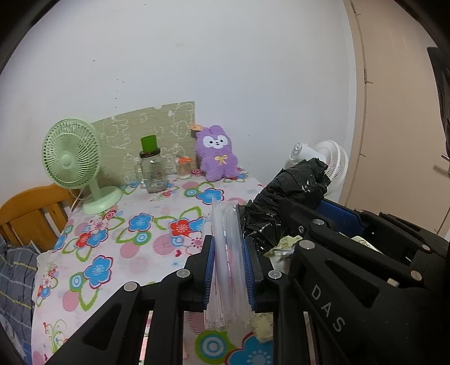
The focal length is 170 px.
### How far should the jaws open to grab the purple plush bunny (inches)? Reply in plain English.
The real-world width of the purple plush bunny is close to 4.6 in.

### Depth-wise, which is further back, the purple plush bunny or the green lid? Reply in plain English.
Between the green lid and the purple plush bunny, the one that lies farther from the camera is the purple plush bunny.

